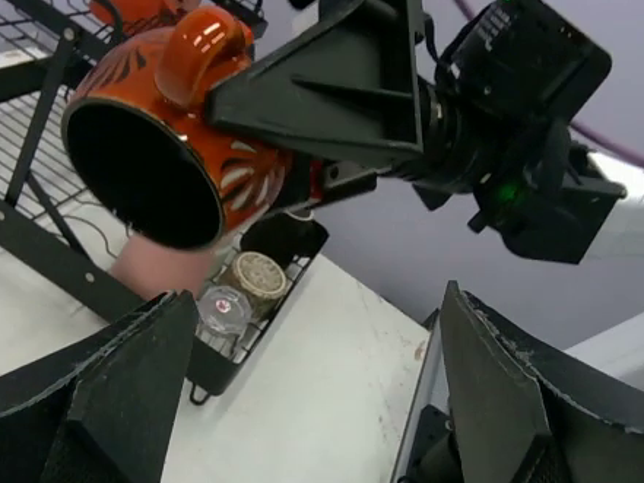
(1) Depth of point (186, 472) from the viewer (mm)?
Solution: about 482 millimeters
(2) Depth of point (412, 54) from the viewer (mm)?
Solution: about 220 millimeters
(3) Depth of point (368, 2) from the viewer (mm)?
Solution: about 218 millimeters
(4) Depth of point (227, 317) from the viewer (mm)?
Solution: about 502 millimeters
